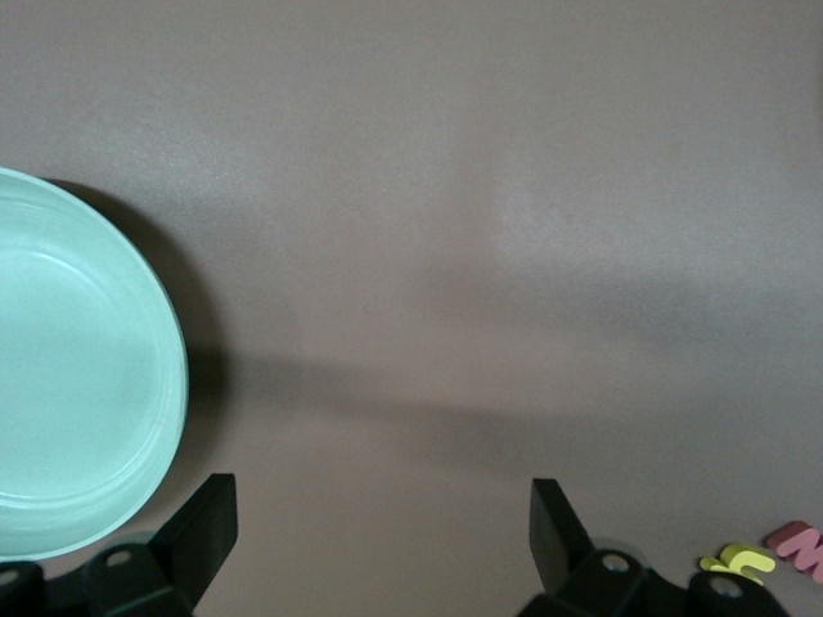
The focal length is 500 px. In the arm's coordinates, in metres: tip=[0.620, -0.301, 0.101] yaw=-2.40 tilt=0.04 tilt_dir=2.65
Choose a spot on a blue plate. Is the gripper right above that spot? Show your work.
Blue plate: at (93, 352)
Where the gripper would land: (393, 403)
Gap right in the image ~ -0.157 m
Gap up in the image ~ 0.033 m
Image right, in the arm's axes = (cos(yaw), sin(yaw)) = (cos(-2.40), sin(-2.40)) = (-0.737, -0.675)
Image up, in the arm's axes = (-sin(yaw), cos(yaw)) = (0.675, -0.737)
Move = gap right * image right + gap up * image up = -0.157 * (-0.737, -0.675) + 0.033 * (0.675, -0.737) = (0.138, 0.082) m
New position = tip + move = (0.620, -0.301) + (0.138, 0.082) = (0.758, -0.219) m
Length of the move = sqrt(0.138**2 + 0.082**2) = 0.161 m
Lined up (within 0.02 m)? 0.161 >= 0.02, so no
